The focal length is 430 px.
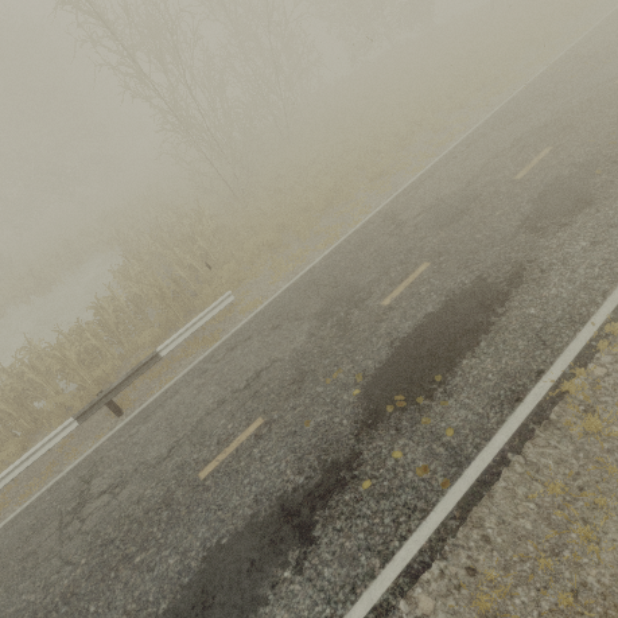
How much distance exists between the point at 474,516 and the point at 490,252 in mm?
5632

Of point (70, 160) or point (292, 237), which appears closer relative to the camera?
point (292, 237)

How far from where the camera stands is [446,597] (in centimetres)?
497

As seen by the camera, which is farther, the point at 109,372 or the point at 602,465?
the point at 109,372

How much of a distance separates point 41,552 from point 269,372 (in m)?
5.58

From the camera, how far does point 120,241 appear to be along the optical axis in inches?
800

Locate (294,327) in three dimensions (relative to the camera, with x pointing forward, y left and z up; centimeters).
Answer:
(1020, 38, -47)

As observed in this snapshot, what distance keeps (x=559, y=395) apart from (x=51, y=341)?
1920 centimetres

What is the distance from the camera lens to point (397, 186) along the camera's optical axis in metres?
14.6

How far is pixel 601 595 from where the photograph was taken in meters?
4.48

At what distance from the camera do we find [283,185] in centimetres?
1927

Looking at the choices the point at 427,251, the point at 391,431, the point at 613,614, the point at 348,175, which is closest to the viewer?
the point at 613,614

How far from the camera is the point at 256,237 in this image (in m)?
16.1

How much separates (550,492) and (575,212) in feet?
20.5

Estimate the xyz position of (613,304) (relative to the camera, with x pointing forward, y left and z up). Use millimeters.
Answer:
(7131, -4801, 45)

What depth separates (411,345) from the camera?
810 centimetres

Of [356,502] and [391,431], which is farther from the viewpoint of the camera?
[391,431]

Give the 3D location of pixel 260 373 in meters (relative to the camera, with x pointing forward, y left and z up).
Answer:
(9.32, 1.08, -1.43)

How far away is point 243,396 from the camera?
894 centimetres

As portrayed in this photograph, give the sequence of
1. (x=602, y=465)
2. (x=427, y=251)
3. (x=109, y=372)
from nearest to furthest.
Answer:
(x=602, y=465), (x=427, y=251), (x=109, y=372)

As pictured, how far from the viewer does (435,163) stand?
1440 cm

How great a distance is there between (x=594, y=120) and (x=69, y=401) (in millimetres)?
16230
